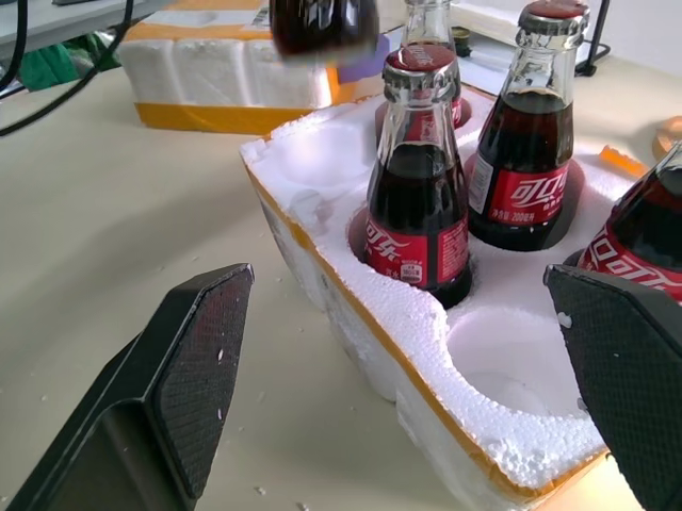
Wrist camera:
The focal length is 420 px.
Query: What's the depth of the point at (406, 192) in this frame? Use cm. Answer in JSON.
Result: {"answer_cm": 18.0}
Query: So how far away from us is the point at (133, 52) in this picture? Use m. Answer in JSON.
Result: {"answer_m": 0.461}
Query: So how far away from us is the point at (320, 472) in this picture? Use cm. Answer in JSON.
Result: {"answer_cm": 22.5}
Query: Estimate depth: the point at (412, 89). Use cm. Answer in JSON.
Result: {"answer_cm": 15.3}
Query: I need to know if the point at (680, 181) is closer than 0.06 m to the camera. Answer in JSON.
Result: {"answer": false}
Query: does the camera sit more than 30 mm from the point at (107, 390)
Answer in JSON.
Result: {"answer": true}
